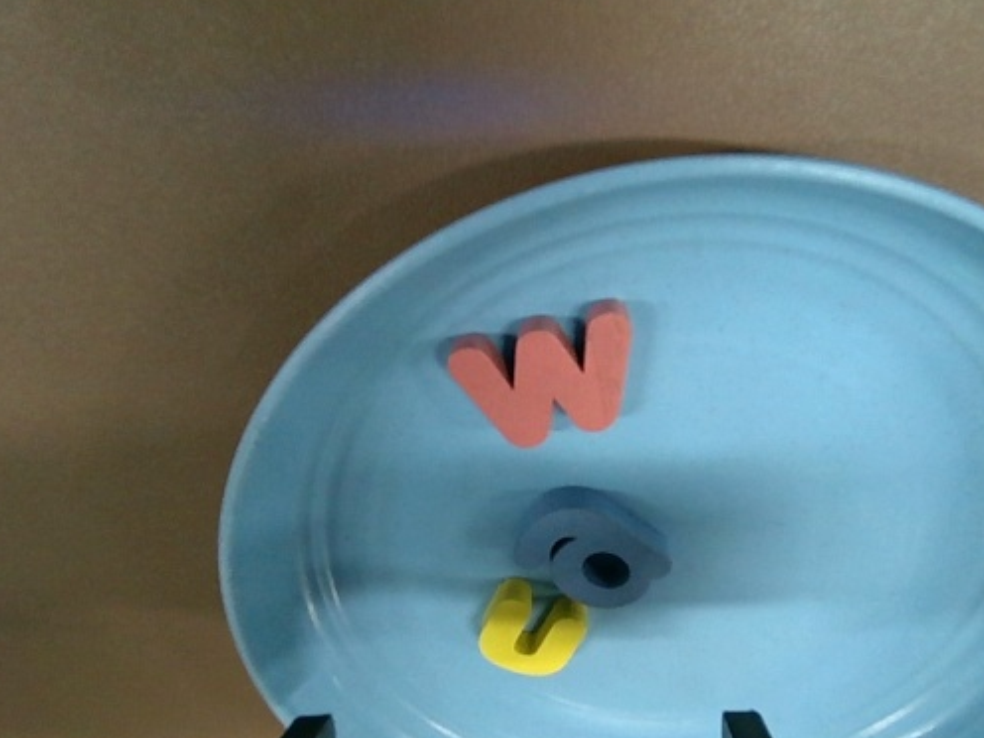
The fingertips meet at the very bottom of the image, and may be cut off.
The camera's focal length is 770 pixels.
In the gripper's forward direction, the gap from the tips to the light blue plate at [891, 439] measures 0.9cm.
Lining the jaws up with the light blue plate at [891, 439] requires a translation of 7.8cm right and 6.2cm up.
